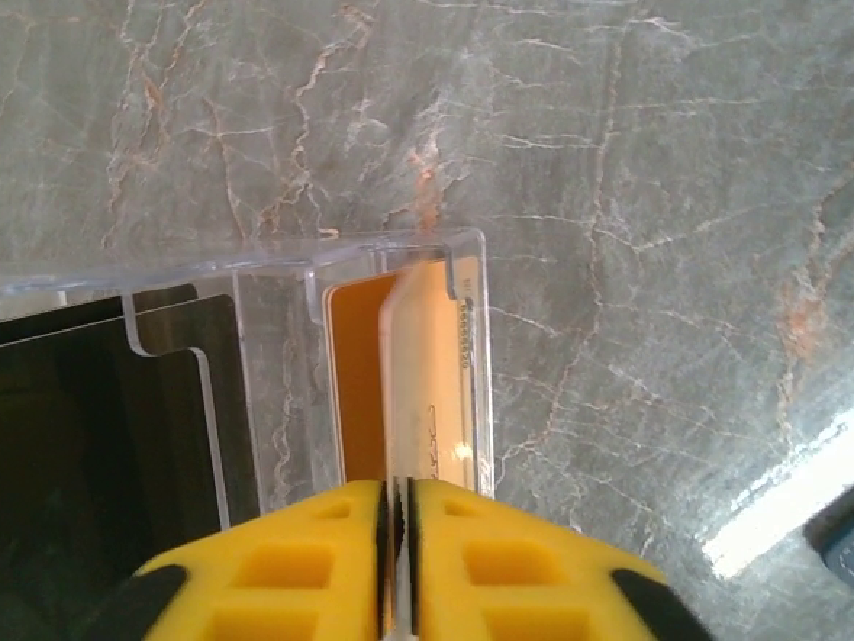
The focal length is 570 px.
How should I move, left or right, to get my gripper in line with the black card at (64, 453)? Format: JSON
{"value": "left"}
